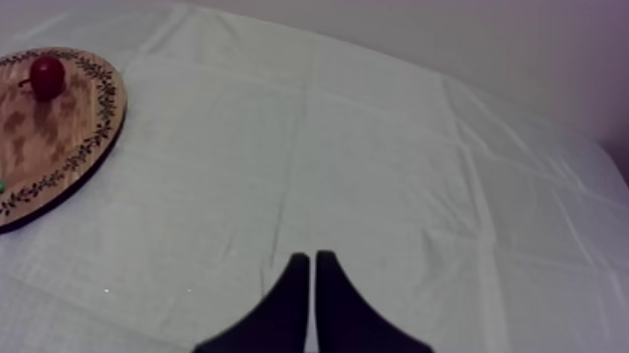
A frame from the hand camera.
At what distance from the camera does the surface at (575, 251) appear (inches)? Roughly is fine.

That's 15 inches.

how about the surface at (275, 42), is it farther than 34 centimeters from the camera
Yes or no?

yes

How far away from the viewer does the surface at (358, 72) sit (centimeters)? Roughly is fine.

Depth: 54 centimeters.

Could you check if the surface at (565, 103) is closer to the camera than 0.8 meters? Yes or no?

yes

